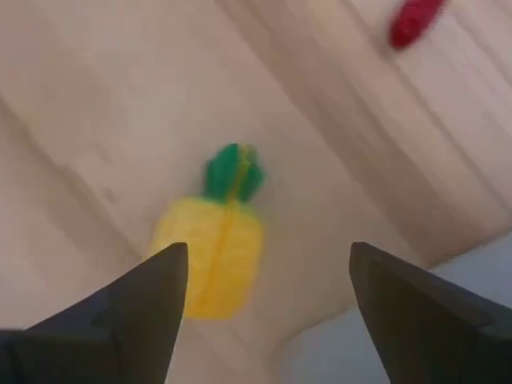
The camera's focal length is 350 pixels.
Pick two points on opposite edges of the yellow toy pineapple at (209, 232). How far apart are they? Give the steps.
Physical span ≈ 7.6 cm
Opposite edges: (193, 316), (227, 145)
Span in pixels = √((227 − 193)² + (316 − 145)²) = 174 px
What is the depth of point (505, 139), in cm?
17.3
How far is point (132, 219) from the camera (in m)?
0.178
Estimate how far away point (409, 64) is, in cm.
17.2
